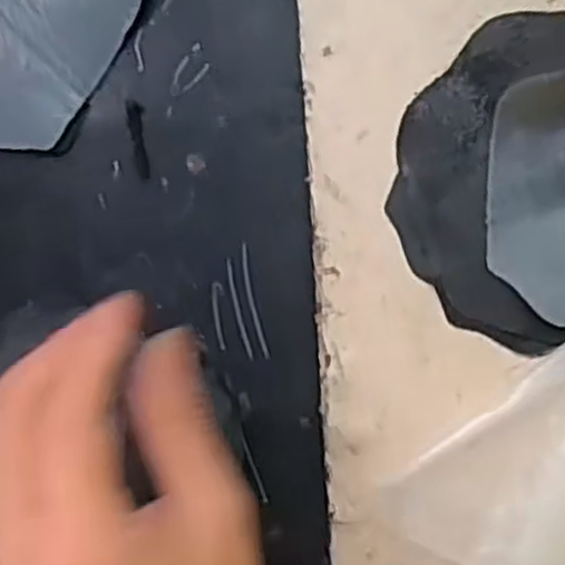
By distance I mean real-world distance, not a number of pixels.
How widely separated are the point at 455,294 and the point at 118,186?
0.15 meters

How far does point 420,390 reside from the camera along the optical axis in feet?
1.01

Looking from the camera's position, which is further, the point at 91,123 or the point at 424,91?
the point at 91,123

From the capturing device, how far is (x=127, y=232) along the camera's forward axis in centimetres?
36.1

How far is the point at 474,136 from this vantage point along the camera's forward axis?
29.6 cm

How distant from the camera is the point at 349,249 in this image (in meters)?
0.31

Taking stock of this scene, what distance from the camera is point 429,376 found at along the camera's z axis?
1.004 ft

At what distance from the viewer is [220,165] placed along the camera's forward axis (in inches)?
13.74

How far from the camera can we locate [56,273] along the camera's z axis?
37.1cm

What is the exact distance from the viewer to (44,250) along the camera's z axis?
0.37 metres

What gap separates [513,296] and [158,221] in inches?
6.08

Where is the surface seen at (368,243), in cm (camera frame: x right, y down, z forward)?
(3.3, -1.5, 31.0)

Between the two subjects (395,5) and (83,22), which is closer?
(395,5)

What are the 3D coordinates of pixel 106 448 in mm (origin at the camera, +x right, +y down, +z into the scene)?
(-49, 47, 232)

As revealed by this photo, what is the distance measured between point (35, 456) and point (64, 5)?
20.8 centimetres

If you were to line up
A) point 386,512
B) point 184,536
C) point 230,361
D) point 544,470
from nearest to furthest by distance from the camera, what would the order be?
point 184,536
point 544,470
point 386,512
point 230,361

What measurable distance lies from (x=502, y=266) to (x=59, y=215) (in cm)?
19.5

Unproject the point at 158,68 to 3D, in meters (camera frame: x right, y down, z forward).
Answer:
(-0.052, -0.090, 0.354)

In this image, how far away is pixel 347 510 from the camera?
0.31 m

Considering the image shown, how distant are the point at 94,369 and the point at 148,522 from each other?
46 mm

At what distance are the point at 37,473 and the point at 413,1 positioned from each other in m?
0.21

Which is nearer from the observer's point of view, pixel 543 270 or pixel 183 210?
pixel 543 270

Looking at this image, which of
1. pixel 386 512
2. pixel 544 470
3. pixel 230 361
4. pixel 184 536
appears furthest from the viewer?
pixel 230 361
